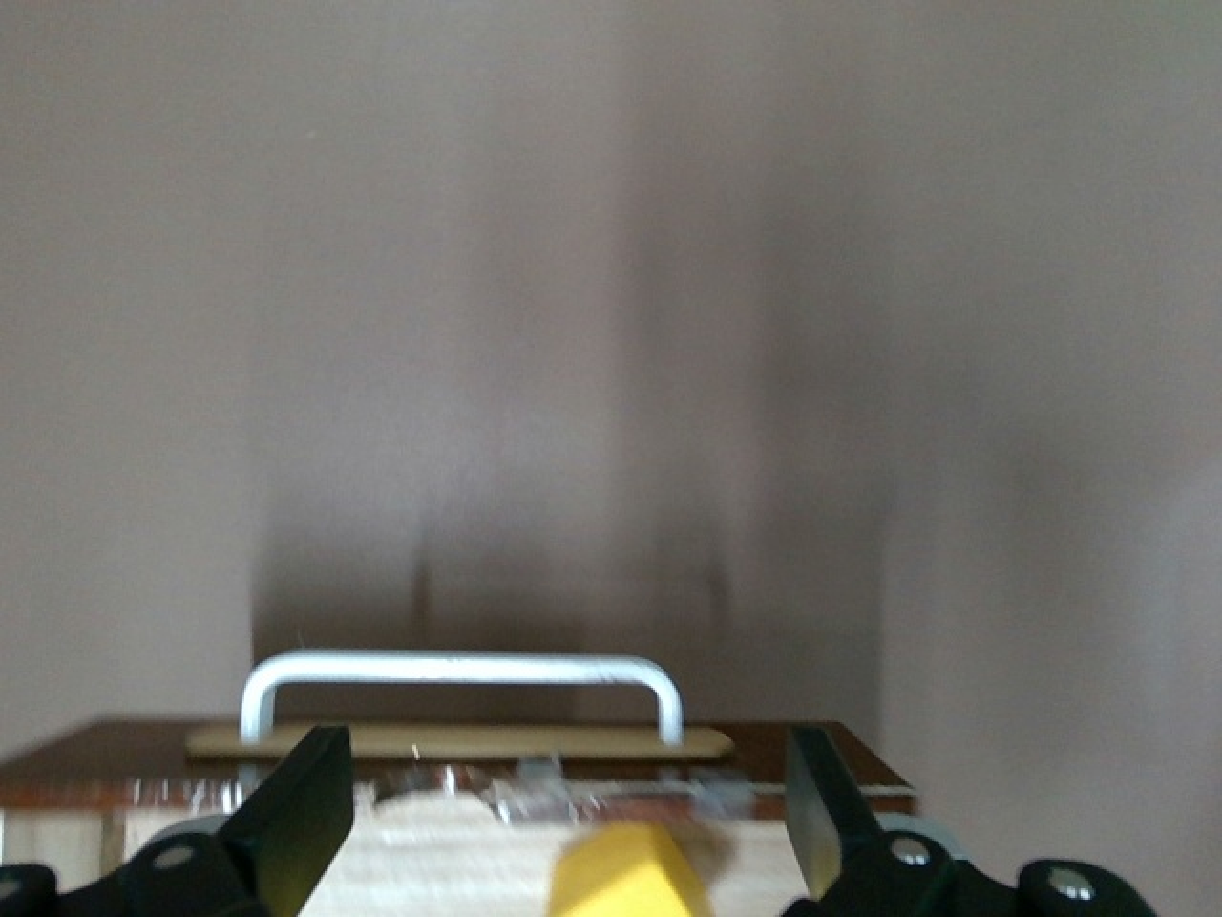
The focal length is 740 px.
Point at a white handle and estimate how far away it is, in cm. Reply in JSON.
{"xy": [409, 667], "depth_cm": 30.9}
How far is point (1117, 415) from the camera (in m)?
0.428
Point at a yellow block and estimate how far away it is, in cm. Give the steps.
Pixel: (625, 870)
Opposite edges: (554, 870), (692, 870)
Size in pixels = 692 - 554 = 138 px
Actual size ~ 5.7 cm
Distance from the camera = focal length * actual size / size in pixels = 740 * 5.7 / 138 = 30.6 cm
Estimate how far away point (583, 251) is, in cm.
41.3
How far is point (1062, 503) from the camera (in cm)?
43.0
